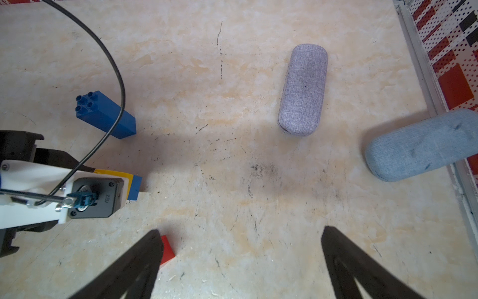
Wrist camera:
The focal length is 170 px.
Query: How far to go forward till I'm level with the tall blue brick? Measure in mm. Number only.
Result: 164
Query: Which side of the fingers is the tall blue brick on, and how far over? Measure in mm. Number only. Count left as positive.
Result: 201
